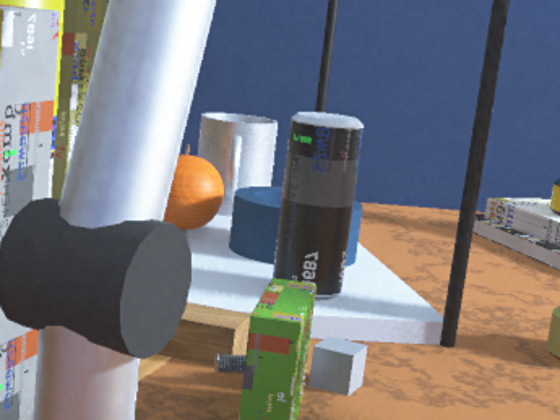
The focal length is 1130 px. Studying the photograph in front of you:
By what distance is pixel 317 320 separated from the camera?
0.797 m

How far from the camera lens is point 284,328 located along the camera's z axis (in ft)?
1.891

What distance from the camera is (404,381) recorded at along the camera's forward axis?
0.730 metres

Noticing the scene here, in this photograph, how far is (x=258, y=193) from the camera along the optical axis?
3.252 ft

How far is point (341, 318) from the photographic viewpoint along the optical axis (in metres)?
0.801

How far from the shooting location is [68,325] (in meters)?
0.438

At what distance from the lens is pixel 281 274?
2.747 ft

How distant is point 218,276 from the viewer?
87.3 cm

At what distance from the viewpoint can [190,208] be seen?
3.263ft
